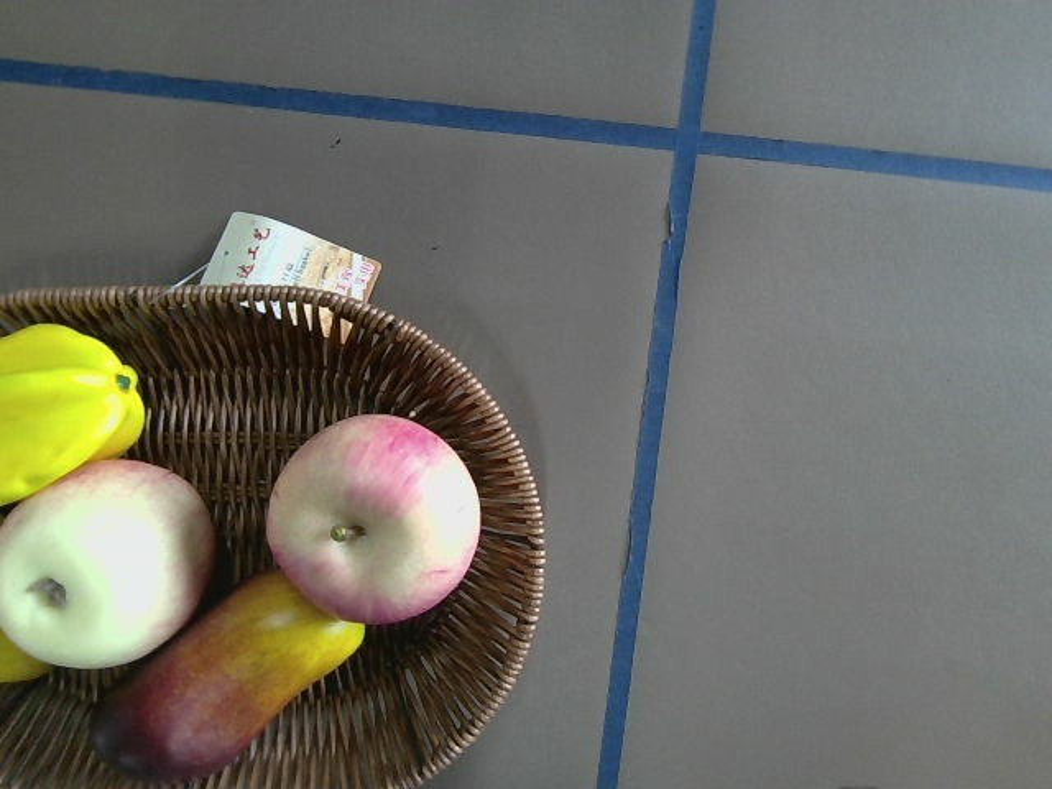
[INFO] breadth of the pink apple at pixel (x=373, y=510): 76 mm
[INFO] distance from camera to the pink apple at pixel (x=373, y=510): 276 mm
